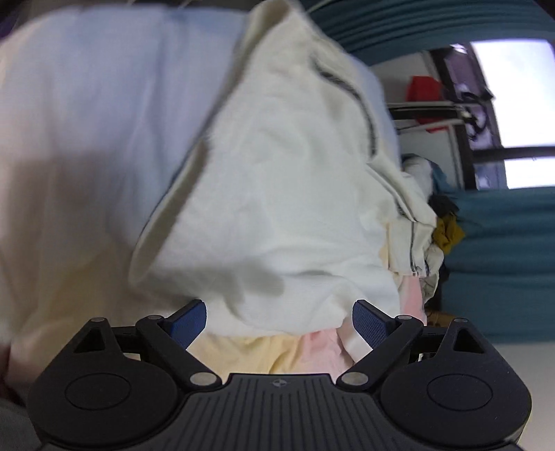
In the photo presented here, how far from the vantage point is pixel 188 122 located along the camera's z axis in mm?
187

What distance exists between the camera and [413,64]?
1.304 meters

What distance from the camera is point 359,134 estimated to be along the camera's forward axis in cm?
35.5

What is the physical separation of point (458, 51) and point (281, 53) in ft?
6.609

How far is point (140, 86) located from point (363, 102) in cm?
31.2

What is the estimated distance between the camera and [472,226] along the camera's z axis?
1.499 meters

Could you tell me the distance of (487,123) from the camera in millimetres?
940

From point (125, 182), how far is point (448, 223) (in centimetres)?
167.2

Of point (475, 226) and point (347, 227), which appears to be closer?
point (347, 227)

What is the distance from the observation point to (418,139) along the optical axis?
1540 mm

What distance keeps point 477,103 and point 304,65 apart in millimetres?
1382

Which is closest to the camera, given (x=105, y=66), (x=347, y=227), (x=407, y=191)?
(x=105, y=66)

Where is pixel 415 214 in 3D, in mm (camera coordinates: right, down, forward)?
(373, -72, 649)

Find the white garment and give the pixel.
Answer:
(278, 180)

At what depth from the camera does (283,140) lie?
24.7 centimetres

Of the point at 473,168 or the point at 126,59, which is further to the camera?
the point at 473,168

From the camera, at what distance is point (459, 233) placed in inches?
55.32

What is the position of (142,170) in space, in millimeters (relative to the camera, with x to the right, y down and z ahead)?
(-99, -50, 161)
